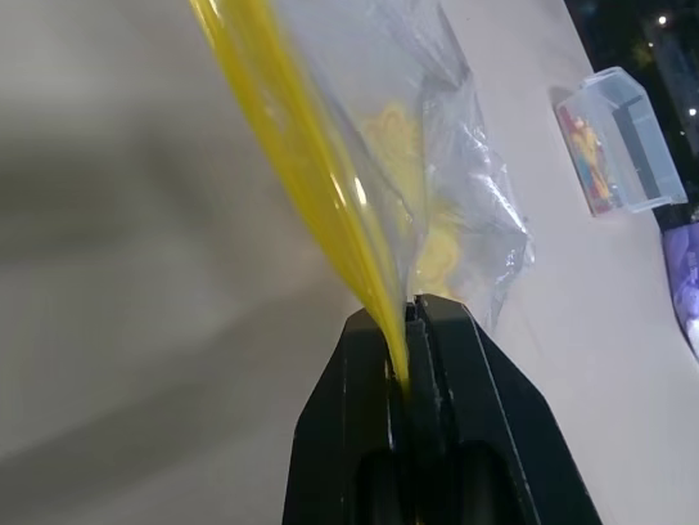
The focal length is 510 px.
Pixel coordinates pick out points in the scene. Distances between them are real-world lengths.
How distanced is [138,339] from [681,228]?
0.487m

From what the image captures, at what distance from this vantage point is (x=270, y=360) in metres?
0.114

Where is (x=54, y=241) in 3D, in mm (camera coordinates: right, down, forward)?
(-52, -4, 90)

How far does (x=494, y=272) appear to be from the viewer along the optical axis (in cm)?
15.1

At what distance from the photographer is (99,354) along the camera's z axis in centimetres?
9.0

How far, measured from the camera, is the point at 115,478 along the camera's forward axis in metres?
0.085

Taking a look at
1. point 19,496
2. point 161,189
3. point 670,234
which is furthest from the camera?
point 670,234

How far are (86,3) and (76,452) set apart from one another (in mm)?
91

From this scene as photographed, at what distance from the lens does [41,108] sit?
96 mm

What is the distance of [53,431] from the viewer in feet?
0.266

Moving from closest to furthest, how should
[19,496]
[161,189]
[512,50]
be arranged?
[19,496], [161,189], [512,50]

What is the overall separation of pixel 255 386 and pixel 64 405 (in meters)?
0.037

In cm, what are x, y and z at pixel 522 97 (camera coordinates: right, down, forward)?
(10.2, -9.7, 29.9)

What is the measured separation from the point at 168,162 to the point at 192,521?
0.073m

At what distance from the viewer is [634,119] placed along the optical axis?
382mm

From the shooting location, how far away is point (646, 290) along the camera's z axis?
0.387m

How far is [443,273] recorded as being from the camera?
0.440 ft

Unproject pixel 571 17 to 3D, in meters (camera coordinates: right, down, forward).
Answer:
(0.214, -0.236, 0.489)

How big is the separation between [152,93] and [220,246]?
0.122ft

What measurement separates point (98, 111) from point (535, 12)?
0.380m

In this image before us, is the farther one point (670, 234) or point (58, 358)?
point (670, 234)

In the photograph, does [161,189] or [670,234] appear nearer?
[161,189]

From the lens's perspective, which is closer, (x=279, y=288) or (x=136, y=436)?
(x=136, y=436)
